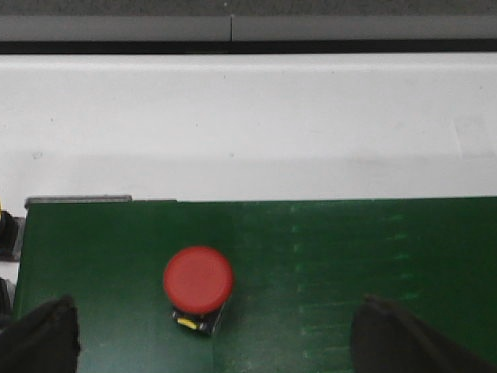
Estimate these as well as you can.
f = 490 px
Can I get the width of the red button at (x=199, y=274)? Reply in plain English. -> The red button at (x=199, y=274) is roughly 41 millimetres across.
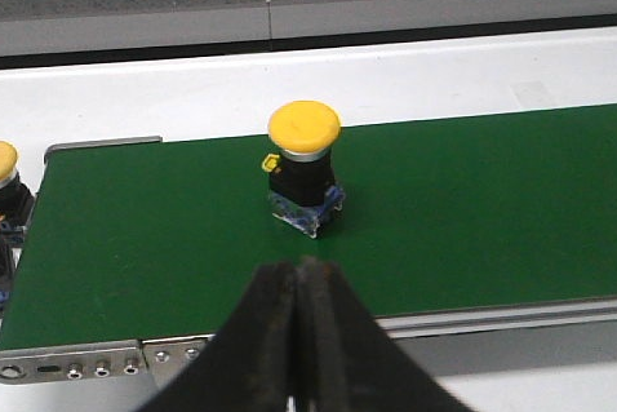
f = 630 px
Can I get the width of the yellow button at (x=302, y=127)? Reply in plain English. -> The yellow button at (x=302, y=127) is roughly 36 millimetres across.
